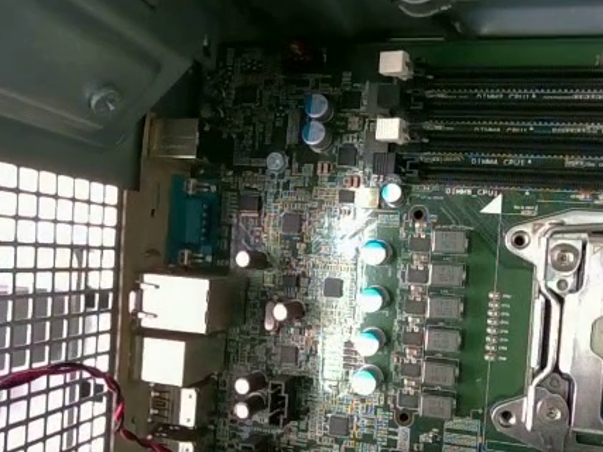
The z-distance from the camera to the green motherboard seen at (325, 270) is 19 centimetres.
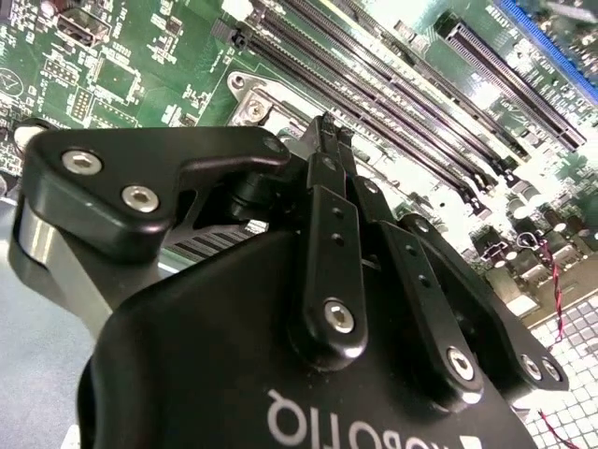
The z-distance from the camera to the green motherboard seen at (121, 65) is 16 centimetres.
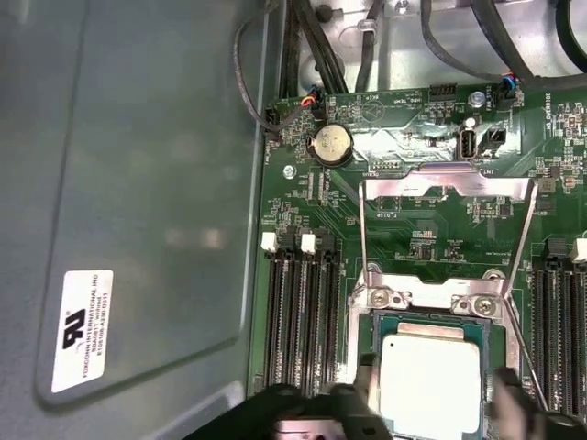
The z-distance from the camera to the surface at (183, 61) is 13 centimetres.
